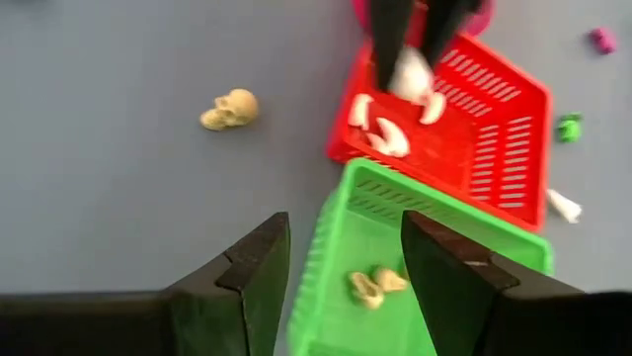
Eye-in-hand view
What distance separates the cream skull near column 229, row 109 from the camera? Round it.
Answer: 19 centimetres.
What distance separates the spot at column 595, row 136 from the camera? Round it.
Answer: 34 centimetres.
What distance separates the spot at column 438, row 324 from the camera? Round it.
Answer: 8 centimetres.
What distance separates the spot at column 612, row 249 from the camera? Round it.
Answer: 32 centimetres.
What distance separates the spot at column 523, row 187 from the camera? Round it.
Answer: 22 centimetres.
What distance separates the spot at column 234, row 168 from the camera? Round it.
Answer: 20 centimetres.
